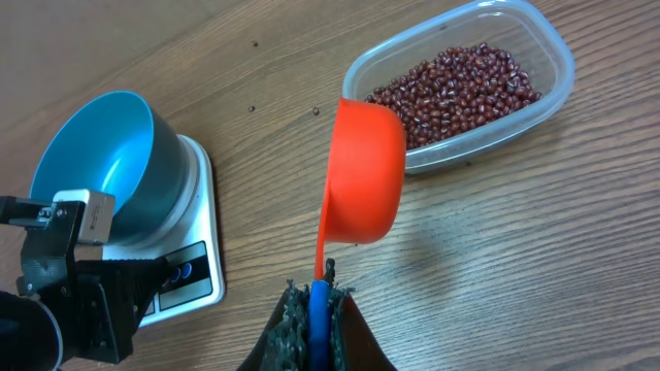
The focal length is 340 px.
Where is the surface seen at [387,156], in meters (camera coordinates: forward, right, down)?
(0.120, 0.021, -0.010)

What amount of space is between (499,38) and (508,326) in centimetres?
23.1

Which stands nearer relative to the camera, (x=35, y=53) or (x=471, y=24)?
(x=471, y=24)

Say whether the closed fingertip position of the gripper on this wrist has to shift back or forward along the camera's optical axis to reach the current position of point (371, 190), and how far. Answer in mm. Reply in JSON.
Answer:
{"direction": "forward", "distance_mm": 24}

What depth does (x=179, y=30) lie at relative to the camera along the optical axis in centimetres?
53.9

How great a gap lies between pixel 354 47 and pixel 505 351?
0.34 meters

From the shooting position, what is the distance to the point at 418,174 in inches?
12.28

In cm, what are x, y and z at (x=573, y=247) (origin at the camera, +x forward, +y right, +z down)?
(24.7, 18.4, 4.8)

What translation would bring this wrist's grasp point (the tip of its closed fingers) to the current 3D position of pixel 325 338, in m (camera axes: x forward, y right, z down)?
(-0.023, 0.000, -0.002)

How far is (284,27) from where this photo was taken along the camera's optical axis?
1.501 feet

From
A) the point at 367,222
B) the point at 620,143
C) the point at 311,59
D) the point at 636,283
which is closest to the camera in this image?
the point at 367,222

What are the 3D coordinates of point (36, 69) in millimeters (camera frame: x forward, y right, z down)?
(552, -483, -190)

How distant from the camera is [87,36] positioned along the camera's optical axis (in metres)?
0.52

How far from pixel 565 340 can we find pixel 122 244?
0.40m

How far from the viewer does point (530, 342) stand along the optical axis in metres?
0.24

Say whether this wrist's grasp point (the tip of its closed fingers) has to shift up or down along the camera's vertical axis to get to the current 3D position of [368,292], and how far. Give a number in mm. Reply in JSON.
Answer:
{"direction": "down", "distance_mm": 59}

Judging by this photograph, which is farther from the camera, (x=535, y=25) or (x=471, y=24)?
(x=471, y=24)

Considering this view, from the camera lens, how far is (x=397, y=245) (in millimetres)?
295

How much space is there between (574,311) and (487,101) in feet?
0.55

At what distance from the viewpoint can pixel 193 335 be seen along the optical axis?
0.34m

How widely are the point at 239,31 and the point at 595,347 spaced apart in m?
0.53

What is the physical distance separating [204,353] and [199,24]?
18.86 inches

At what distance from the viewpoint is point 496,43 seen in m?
0.29

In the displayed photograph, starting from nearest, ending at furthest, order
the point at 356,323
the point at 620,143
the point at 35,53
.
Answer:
1. the point at 356,323
2. the point at 620,143
3. the point at 35,53

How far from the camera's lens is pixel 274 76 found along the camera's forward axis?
1.403 ft

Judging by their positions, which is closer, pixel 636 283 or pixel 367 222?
pixel 367 222

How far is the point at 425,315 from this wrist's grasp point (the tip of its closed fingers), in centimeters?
20.2
